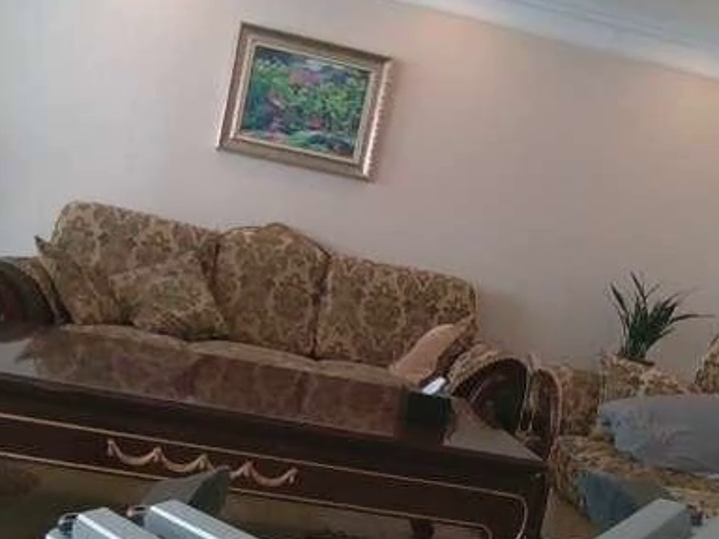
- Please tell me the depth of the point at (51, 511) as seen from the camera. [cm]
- 216.4cm
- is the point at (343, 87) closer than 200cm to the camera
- No
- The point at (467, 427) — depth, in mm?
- 2108mm
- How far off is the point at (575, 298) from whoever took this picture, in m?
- 4.005m
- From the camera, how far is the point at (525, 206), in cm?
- 396.6cm
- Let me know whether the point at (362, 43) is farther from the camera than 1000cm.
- No
